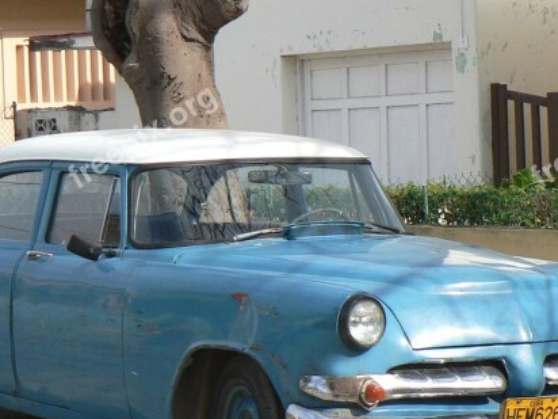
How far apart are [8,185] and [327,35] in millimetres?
10020

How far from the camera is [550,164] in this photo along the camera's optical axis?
16011 mm

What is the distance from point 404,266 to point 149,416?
133 cm

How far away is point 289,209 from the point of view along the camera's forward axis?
7808 mm

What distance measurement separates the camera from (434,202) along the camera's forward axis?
1292 centimetres

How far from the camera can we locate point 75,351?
754cm

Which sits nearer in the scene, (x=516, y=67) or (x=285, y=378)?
(x=285, y=378)

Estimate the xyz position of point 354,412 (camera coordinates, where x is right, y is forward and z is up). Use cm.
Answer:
(30, 641, -81)

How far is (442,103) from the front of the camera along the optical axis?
17.1 metres

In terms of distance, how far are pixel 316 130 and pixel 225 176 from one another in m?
11.1

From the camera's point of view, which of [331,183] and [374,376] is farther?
[331,183]

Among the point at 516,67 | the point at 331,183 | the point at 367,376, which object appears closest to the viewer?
the point at 367,376

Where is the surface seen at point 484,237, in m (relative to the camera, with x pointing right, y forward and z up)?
(1.56, 12.28, -0.22)

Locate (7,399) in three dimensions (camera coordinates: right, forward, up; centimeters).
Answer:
(-137, 806, -96)

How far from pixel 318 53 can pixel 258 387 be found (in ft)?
39.1

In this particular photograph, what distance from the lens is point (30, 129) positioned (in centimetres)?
2349

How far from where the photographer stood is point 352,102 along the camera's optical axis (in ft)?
59.6

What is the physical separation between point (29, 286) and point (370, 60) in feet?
34.8

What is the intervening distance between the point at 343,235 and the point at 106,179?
1.19 m

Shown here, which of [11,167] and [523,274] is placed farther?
[11,167]

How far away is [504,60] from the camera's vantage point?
54.3ft

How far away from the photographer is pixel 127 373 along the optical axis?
7.25m

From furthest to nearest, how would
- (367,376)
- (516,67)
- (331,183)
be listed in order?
(516,67) > (331,183) > (367,376)
